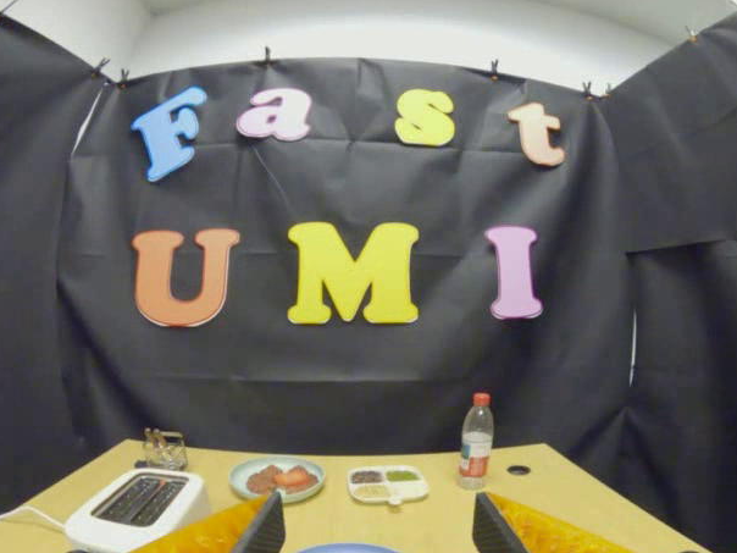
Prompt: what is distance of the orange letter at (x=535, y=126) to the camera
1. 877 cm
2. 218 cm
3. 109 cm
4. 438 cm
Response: 3

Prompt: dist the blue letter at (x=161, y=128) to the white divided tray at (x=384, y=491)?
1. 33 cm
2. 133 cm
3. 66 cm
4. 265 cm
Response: 2

